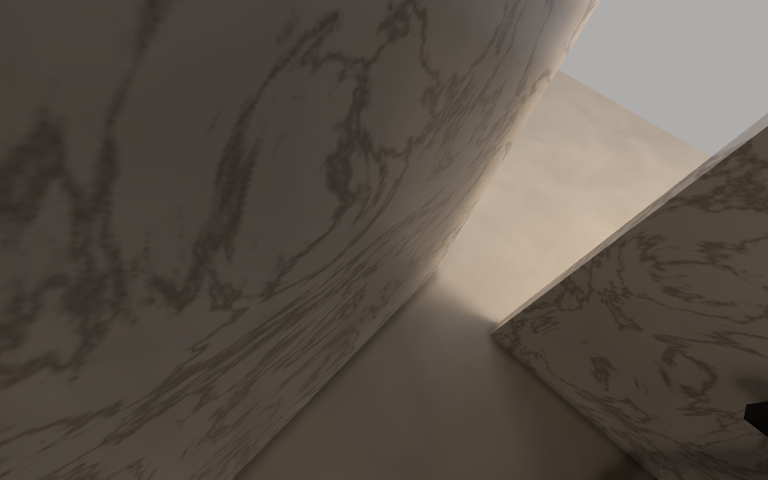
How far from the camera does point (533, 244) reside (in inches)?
73.26

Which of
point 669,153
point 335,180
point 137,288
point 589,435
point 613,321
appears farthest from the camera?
point 669,153

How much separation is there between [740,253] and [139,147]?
102.7cm

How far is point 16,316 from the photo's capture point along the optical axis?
191 mm

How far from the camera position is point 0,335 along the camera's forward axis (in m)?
0.191

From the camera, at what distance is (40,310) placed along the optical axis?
0.656 feet

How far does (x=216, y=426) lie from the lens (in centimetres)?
61.2

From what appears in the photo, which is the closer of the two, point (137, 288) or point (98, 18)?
point (98, 18)

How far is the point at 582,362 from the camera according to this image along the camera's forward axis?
1.235 m

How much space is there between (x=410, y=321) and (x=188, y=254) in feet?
4.348

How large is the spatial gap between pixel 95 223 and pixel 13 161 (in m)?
0.052

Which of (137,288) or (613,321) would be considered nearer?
(137,288)

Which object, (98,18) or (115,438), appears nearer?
(98,18)

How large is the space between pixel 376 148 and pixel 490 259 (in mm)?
1499

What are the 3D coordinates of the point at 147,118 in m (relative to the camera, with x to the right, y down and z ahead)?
(-0.120, -0.062, 0.175)

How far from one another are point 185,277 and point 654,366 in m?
1.276

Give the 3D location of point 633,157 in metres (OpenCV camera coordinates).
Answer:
(1.758, -0.581, 2.431)

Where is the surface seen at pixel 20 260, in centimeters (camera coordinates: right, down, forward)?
(-18.3, 1.0, 17.3)

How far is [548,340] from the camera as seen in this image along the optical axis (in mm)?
1292

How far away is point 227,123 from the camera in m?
0.213

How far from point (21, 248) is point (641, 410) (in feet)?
5.134

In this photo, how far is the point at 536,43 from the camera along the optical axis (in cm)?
57.0

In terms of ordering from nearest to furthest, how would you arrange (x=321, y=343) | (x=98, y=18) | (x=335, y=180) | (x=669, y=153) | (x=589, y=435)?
(x=98, y=18)
(x=335, y=180)
(x=321, y=343)
(x=589, y=435)
(x=669, y=153)
